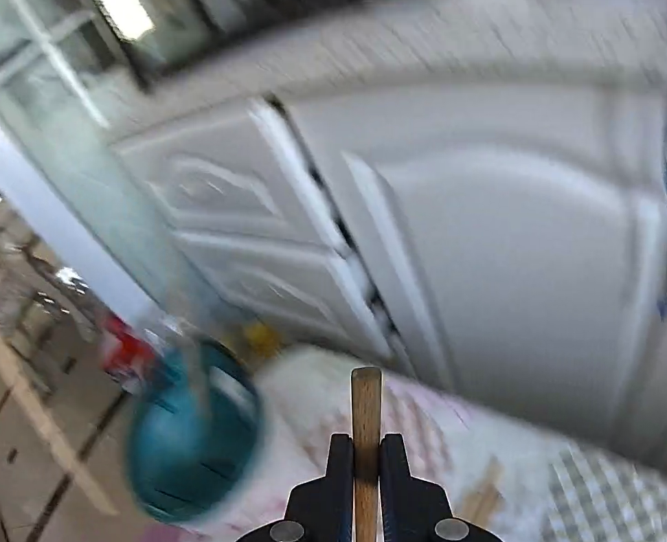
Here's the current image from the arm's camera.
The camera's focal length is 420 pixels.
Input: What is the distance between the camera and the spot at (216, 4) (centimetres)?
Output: roughly 82.1 cm
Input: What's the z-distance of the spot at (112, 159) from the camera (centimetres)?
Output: roughly 76.7 cm
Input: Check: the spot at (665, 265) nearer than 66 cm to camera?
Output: yes
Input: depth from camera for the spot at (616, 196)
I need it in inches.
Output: roughly 10.7 in
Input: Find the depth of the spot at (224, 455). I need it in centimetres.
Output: roughly 28.4 cm
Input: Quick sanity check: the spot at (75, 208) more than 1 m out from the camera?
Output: no
